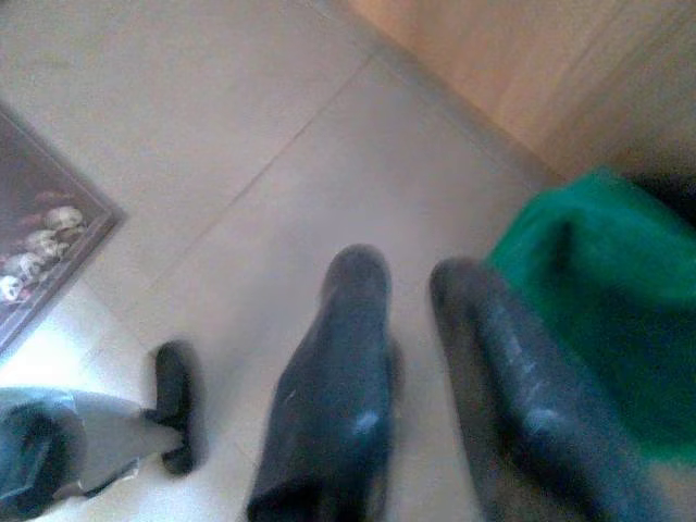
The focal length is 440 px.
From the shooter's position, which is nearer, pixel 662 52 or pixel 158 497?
pixel 662 52

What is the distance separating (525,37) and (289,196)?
15.04 inches

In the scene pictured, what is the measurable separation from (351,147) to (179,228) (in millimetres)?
297

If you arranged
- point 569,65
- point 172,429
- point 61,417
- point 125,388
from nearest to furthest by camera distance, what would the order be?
point 61,417 → point 569,65 → point 172,429 → point 125,388

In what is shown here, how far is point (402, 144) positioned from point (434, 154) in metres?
0.051

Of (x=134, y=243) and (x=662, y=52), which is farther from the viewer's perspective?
(x=134, y=243)

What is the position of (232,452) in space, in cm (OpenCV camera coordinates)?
(-17.0, 28.7, 64.0)

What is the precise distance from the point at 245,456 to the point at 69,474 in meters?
0.328

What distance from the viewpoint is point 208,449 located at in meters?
0.645

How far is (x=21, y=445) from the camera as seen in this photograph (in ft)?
0.978

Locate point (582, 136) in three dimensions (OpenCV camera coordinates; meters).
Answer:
(0.271, -0.139, 0.506)

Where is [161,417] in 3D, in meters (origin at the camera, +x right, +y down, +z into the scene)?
(-0.262, 0.225, 0.613)

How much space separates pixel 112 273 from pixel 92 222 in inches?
3.56

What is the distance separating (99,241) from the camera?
697 mm

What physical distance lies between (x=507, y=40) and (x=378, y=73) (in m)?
0.257

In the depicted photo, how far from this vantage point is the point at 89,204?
2.310 ft

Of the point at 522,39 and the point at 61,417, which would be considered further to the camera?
the point at 522,39

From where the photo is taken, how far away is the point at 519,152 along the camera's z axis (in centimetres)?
63.9

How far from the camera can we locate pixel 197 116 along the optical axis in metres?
0.703

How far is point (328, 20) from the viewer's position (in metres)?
0.698

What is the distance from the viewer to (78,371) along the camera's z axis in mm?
682

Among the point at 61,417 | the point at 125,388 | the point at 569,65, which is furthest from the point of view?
the point at 125,388

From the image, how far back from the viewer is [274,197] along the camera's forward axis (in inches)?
26.78
